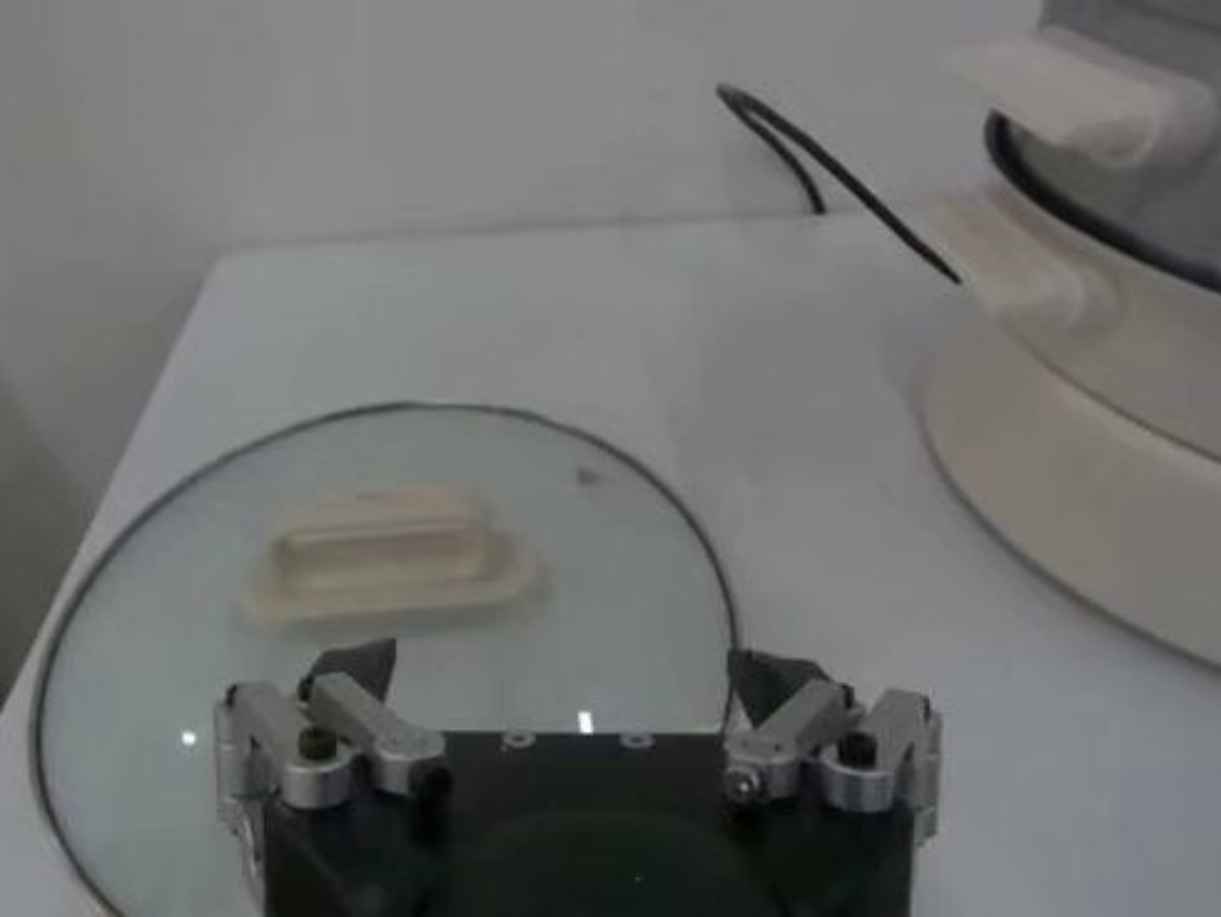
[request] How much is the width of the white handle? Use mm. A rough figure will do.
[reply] 45
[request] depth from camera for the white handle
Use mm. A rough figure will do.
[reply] 308
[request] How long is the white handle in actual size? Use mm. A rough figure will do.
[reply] 100
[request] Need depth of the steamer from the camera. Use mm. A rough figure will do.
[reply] 265
